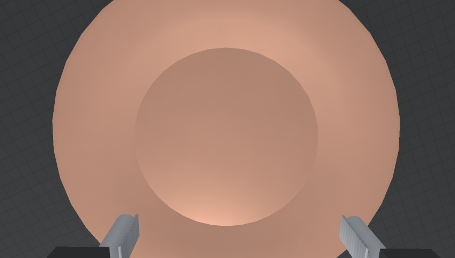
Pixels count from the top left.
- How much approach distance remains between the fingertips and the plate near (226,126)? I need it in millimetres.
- 101 millimetres
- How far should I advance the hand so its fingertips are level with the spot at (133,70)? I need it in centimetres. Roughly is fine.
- 10 centimetres
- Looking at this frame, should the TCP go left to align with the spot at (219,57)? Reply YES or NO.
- YES
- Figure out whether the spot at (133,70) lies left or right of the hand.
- Left
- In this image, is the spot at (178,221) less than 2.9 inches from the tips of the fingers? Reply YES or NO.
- NO
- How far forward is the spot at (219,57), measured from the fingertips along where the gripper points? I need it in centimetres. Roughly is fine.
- 10 centimetres
